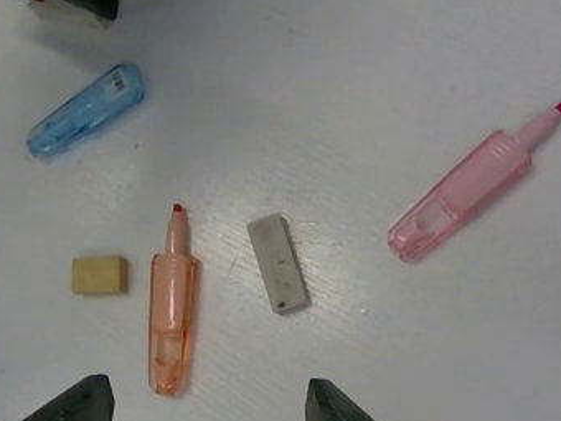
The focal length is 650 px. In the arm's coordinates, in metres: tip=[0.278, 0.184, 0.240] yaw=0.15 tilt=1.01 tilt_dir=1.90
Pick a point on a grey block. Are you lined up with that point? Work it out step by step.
Grey block: at (278, 263)
Spot straight below the gripper: (337, 387)
Offset right in the image ≈ -0.031 m
Offset up in the image ≈ 0.069 m
Image right, in the arm's axes = (cos(yaw), sin(yaw)) = (cos(0.15), sin(0.15)) = (0.989, 0.149)
Image up, in the arm's axes = (-sin(yaw), cos(yaw)) = (-0.149, 0.989)
Move = offset right * image right + offset up * image up = -0.031 * (0.989, 0.149) + 0.069 * (-0.149, 0.989) = (-0.041, 0.064) m
Goal = tip + move = (0.278, 0.184) + (-0.041, 0.064) = (0.237, 0.248) m
Length of the move = sqrt((-0.041)^2 + 0.064^2) = 0.076 m
Lined up (within 0.02 m)? 0.076 >= 0.02, so no
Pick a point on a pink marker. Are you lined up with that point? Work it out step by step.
Pink marker: at (472, 187)
Spot straight below the gripper: (337, 387)
Offset right in the image ≈ 0.074 m
Offset up in the image ≈ 0.104 m
Image right, in the arm's axes = (cos(yaw), sin(yaw)) = (cos(0.15), sin(0.15)) = (0.989, 0.149)
Image up, in the arm's axes = (-sin(yaw), cos(yaw)) = (-0.149, 0.989)
Move = offset right * image right + offset up * image up = 0.074 * (0.989, 0.149) + 0.104 * (-0.149, 0.989) = (0.058, 0.114) m
Goal = tip + move = (0.278, 0.184) + (0.058, 0.114) = (0.336, 0.298) m
Length of the move = sqrt(0.058^2 + 0.114^2) = 0.128 m
Lined up (within 0.02 m)? 0.128 >= 0.02, so no
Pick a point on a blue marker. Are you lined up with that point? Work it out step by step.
Blue marker: at (86, 109)
Spot straight below the gripper: (337, 387)
Offset right in the image ≈ -0.150 m
Offset up in the image ≈ 0.172 m
Image right, in the arm's axes = (cos(yaw), sin(yaw)) = (cos(0.15), sin(0.15)) = (0.989, 0.149)
Image up, in the arm's axes = (-sin(yaw), cos(yaw)) = (-0.149, 0.989)
Move = offset right * image right + offset up * image up = -0.150 * (0.989, 0.149) + 0.172 * (-0.149, 0.989) = (-0.174, 0.148) m
Goal = tip + move = (0.278, 0.184) + (-0.174, 0.148) = (0.104, 0.332) m
Length of the move = sqrt((-0.174)^2 + 0.148^2) = 0.228 m
Lined up (within 0.02 m)? 0.228 >= 0.02, so no
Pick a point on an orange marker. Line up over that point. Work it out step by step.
Orange marker: at (170, 314)
Spot straight below the gripper: (337, 387)
Offset right in the image ≈ -0.094 m
Offset up in the image ≈ 0.042 m
Image right, in the arm's axes = (cos(yaw), sin(yaw)) = (cos(0.15), sin(0.15)) = (0.989, 0.149)
Image up, in the arm's axes = (-sin(yaw), cos(yaw)) = (-0.149, 0.989)
Move = offset right * image right + offset up * image up = -0.094 * (0.989, 0.149) + 0.042 * (-0.149, 0.989) = (-0.099, 0.028) m
Goal = tip + move = (0.278, 0.184) + (-0.099, 0.028) = (0.179, 0.212) m
Length of the move = sqrt((-0.099)^2 + 0.028^2) = 0.103 m
Lined up before the move (within 0.02 m)? 0.103 >= 0.02, so no
